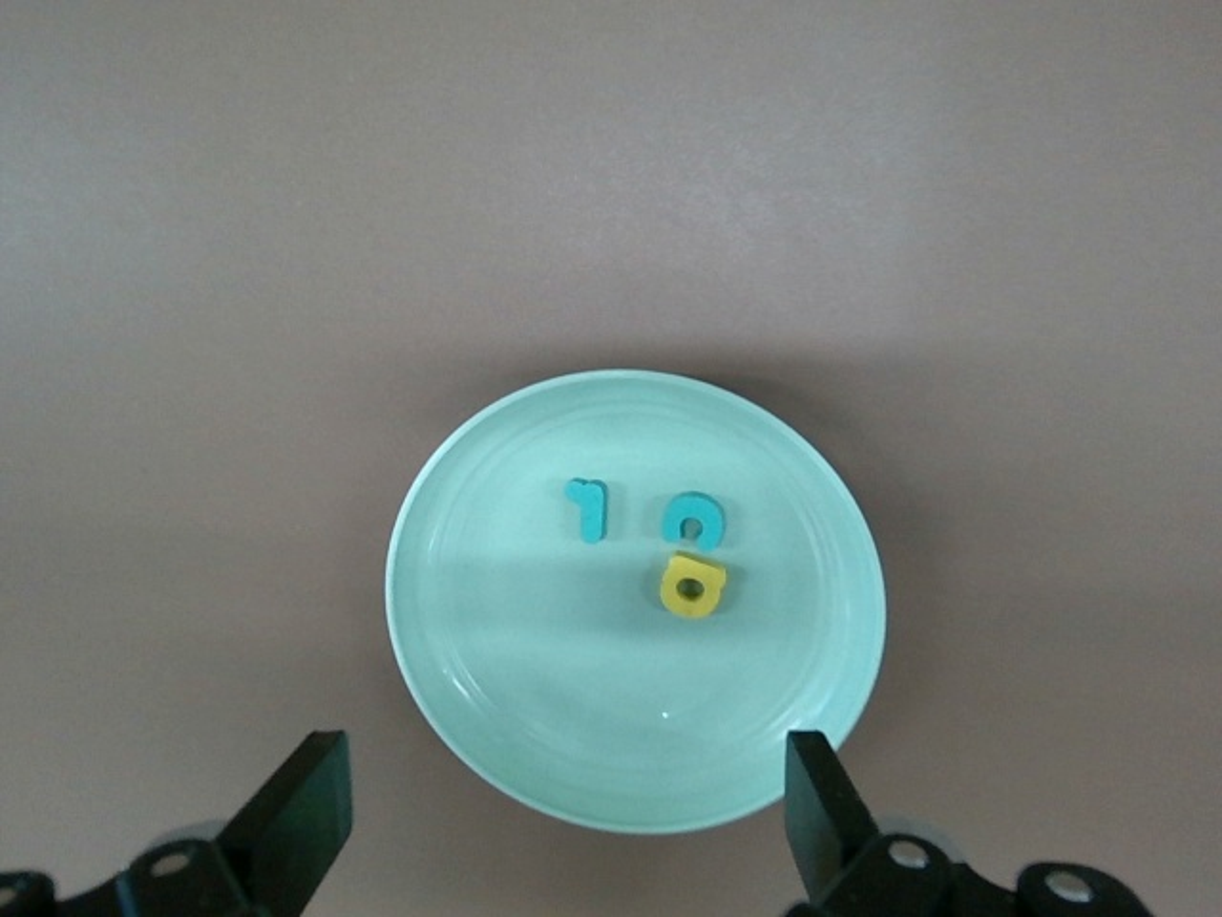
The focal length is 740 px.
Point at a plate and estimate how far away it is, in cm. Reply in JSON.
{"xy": [554, 650], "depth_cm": 31.7}
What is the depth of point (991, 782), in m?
0.32
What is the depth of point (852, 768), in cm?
32.4
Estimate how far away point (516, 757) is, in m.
0.32
